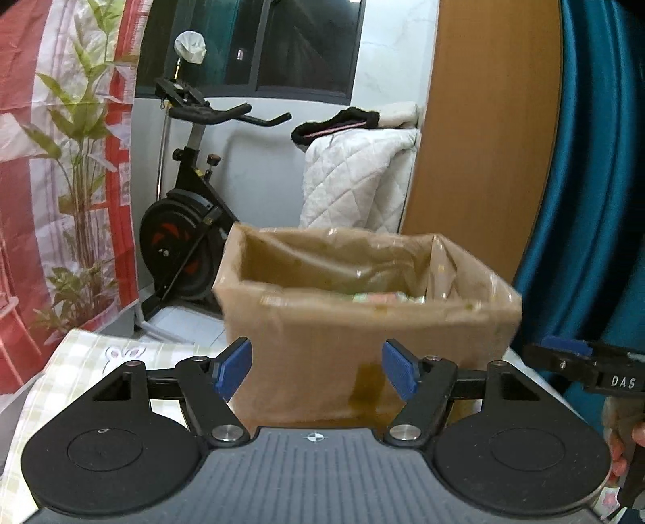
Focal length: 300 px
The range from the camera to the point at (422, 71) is 35.3 in.
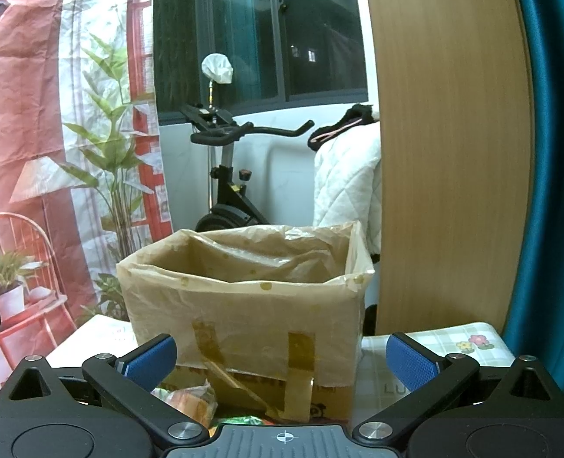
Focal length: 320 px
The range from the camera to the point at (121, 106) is 41.3 in.
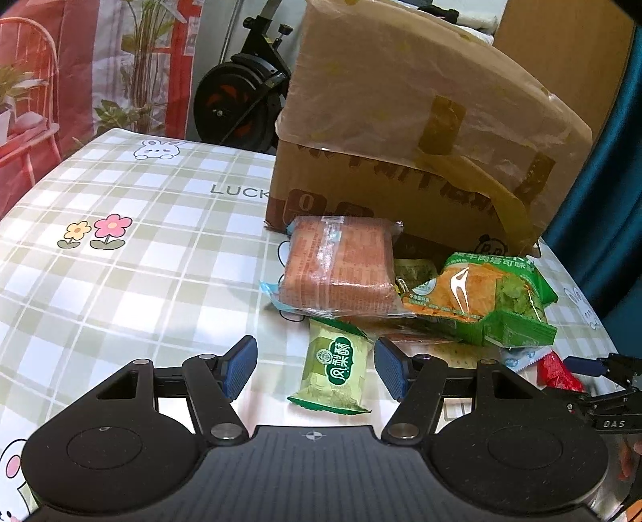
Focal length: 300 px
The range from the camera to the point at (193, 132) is 46.5 in.
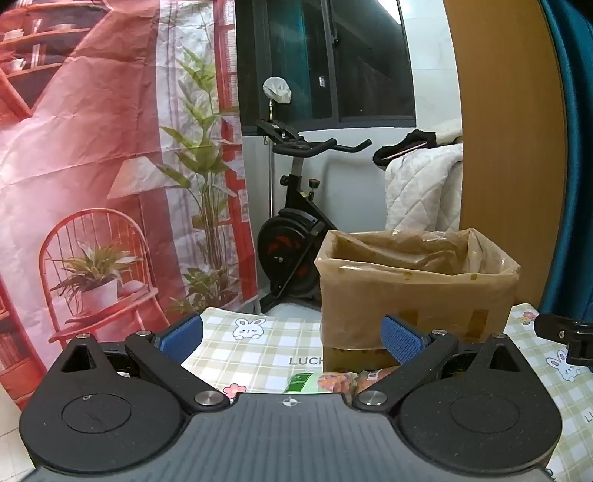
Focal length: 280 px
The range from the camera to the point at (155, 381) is 2.6 in.
